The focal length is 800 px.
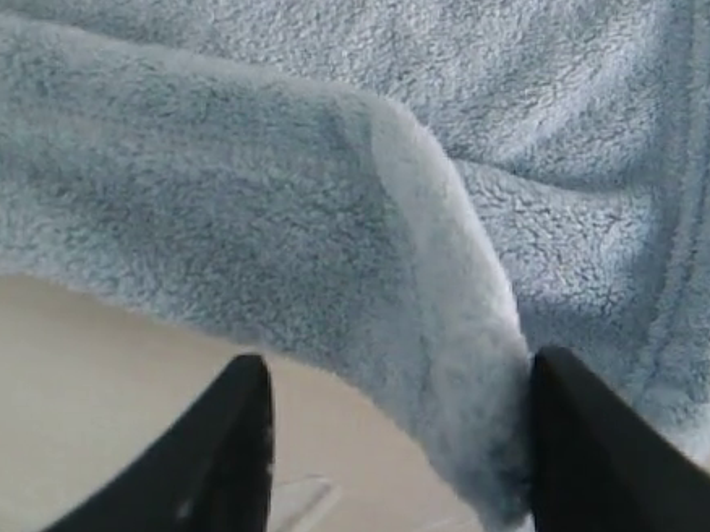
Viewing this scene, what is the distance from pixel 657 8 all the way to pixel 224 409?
152mm

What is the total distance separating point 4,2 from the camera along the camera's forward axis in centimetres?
20.9

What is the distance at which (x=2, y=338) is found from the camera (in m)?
0.246

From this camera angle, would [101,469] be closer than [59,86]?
No

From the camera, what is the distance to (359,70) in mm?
208

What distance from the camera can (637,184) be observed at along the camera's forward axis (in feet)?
0.681

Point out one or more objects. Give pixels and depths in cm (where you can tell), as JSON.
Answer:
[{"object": "beige table", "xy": [33, 378], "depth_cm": 25.0}, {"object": "light-blue towel", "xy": [292, 85]}]

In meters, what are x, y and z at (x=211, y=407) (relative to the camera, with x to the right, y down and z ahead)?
(-0.017, 0.017, 0.100)

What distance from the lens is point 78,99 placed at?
0.185m

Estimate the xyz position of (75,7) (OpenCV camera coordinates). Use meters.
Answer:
(-0.072, -0.067, 0.208)

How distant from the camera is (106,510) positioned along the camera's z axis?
79 mm

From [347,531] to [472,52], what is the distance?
0.494 ft

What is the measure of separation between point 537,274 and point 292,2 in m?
0.097

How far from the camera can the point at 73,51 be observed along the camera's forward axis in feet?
0.603

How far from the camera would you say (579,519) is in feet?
0.305

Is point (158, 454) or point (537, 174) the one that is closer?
point (158, 454)

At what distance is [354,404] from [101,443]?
3.11 inches
